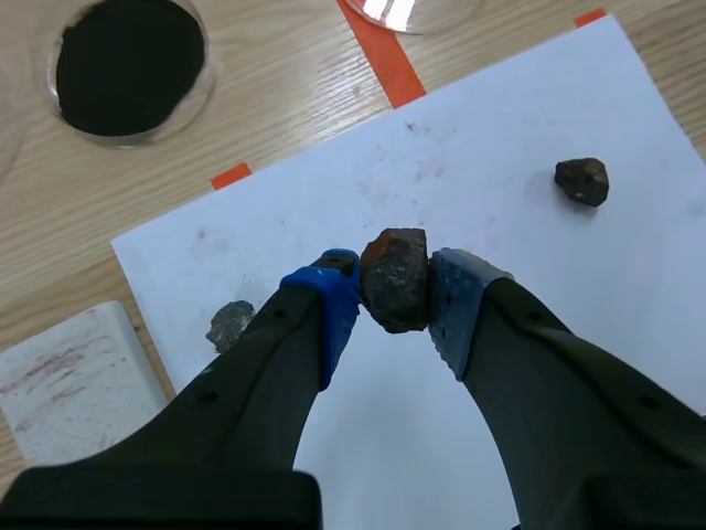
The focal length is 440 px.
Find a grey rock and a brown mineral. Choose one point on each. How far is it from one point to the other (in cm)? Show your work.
Grey rock: at (230, 325), depth ≈ 19.3 cm
Brown mineral: at (395, 276), depth ≈ 13.3 cm
Gap in the image plane ≈ 7.2 cm
Depth gap = 19.3 - 13.3 = 6.0 cm
Straight-line distance = √(gap in the image plane² + depth gap²) = √(7.2² + 6.0²) = 9.4 cm
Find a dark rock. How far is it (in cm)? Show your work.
Pixel: (580, 182)
Edges: (581, 159), (581, 203)
Size in the image = 203 - 159 = 44 px
True size ≈ 2.2 cm
Distance from the camera = focal length × true size / size in the image = 440 × 2.2 / 44 = 22.0 cm
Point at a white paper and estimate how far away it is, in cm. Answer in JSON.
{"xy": [484, 142], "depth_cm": 22.9}
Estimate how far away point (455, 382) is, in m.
0.212
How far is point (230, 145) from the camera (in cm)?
22.3
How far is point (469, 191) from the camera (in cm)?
22.5
